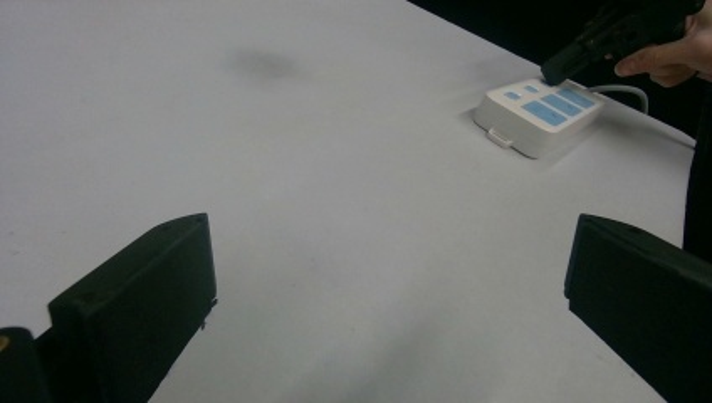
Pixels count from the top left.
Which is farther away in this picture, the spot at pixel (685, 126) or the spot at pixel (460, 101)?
The spot at pixel (685, 126) sits farther back.
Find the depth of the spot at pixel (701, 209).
Approximately 0.322 m.
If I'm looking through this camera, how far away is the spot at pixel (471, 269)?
Somewhere near 0.205 m.
